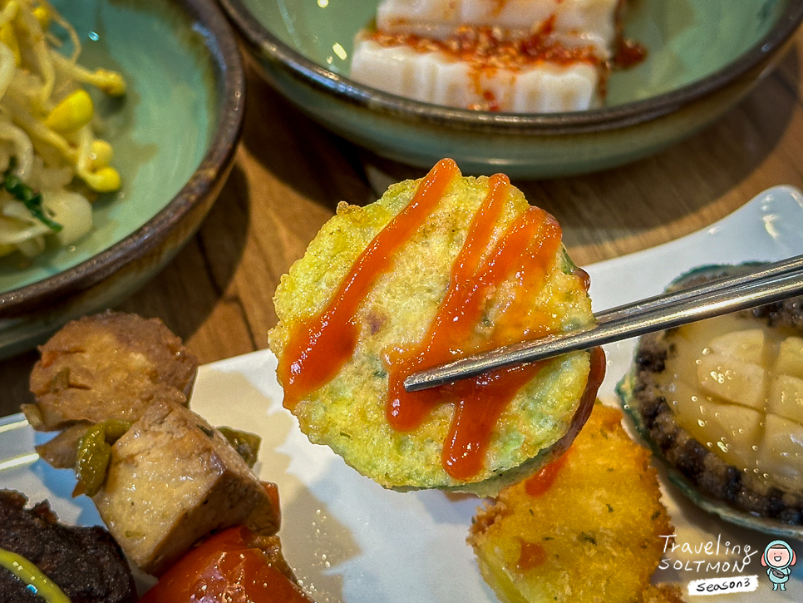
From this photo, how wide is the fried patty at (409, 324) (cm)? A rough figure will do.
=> 5
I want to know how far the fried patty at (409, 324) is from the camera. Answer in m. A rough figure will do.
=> 0.15
